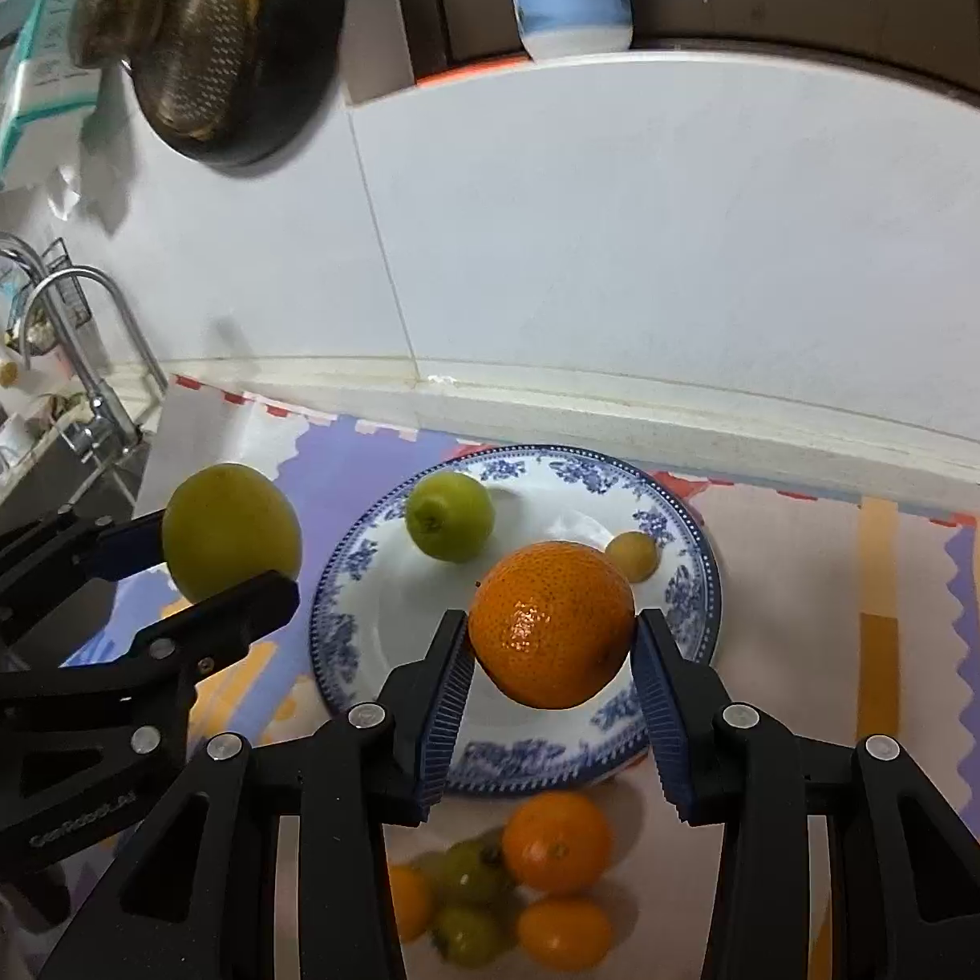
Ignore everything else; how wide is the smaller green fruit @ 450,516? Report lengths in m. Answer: I'd say 0.050 metres.
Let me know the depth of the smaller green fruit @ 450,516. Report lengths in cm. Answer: Roughly 25.3 centimetres.
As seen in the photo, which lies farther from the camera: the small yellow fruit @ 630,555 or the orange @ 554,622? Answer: Probably the small yellow fruit.
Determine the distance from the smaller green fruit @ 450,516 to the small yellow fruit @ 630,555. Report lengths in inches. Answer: Somewhere around 3.7 inches.
